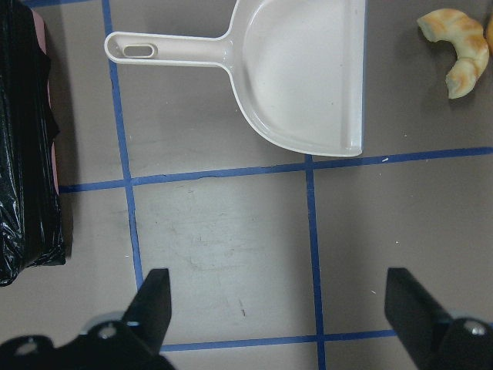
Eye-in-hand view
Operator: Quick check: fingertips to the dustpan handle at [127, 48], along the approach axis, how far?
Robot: The axial distance from the jaws to the dustpan handle at [127, 48] is 24.2 cm.
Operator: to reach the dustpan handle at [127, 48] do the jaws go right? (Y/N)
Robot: N
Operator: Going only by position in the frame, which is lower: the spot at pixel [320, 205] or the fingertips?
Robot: The fingertips are lower in the frame.
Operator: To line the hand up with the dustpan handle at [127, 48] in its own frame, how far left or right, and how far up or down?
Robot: To line the gripper up with the dustpan handle at [127, 48] in its own frame, it should move 14.6 cm to the left and 13.2 cm up.
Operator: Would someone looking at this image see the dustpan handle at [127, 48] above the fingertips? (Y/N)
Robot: Y.
